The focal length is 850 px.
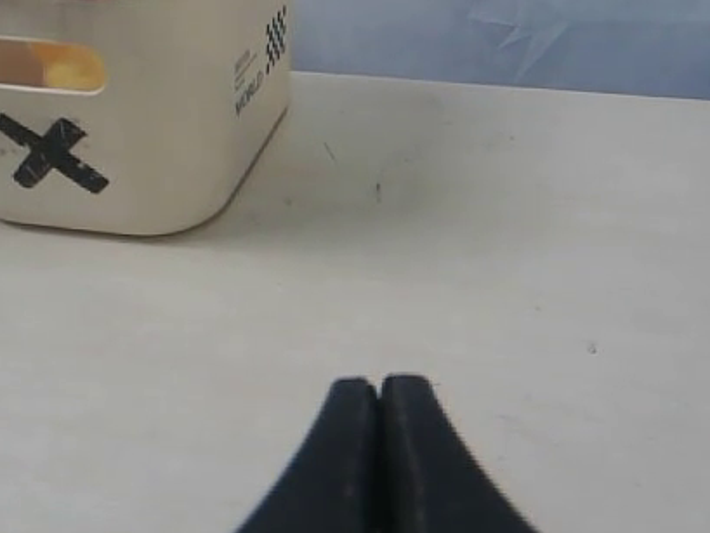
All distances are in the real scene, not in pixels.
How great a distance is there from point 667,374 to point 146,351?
0.806ft

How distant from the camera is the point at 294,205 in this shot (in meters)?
0.52

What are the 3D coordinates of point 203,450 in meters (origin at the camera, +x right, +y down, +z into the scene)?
(-0.063, 0.076, 0.364)

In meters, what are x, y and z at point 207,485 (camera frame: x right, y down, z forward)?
(-0.058, 0.086, 0.349)

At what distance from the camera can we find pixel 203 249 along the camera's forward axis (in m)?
0.48

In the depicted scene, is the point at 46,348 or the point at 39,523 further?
the point at 46,348

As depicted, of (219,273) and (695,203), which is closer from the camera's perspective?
(219,273)

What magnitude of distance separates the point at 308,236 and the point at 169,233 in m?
0.08

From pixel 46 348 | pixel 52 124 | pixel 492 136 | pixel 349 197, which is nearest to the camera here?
pixel 46 348

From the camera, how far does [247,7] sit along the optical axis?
0.48m

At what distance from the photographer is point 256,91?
0.53 m

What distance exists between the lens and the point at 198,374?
0.40 m

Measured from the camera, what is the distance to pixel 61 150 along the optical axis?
0.46 meters

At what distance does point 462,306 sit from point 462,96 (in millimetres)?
266

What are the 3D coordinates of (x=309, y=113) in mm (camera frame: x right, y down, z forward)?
(-34, -114, 631)

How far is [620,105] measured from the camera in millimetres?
646

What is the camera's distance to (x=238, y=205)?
523mm

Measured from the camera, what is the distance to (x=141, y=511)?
34.0 cm

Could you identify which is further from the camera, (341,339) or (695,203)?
(695,203)

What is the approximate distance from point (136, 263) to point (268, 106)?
15.4 cm

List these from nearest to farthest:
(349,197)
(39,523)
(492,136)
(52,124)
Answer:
1. (39,523)
2. (52,124)
3. (349,197)
4. (492,136)

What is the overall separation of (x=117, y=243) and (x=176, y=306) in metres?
0.07

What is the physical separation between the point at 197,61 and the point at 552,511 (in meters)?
0.27
